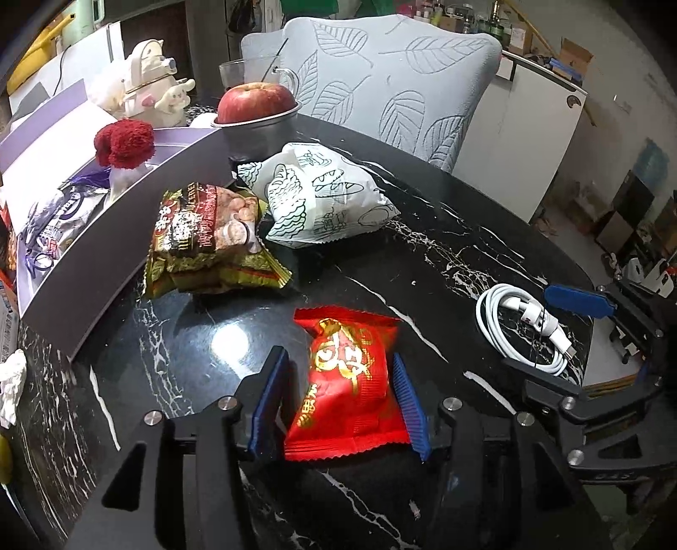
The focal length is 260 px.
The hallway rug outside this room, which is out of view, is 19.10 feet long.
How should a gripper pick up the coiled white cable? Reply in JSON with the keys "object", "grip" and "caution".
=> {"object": "coiled white cable", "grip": "close gently around the bundled strands so the whole coil lifts together", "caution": "avoid squeezing the connectors or pulling a single strand loose"}
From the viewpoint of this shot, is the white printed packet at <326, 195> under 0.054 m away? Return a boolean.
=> false
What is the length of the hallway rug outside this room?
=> The hallway rug is 19.10 feet long.
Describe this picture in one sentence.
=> A gripper with blue-padded jaws reaches over a dark, marble-patterned table holding snack packets, a coiled white cable, an open box and a bowl with a piece of fruit in it, with a patterned chair behind.
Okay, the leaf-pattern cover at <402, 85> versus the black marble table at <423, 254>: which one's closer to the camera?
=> black marble table
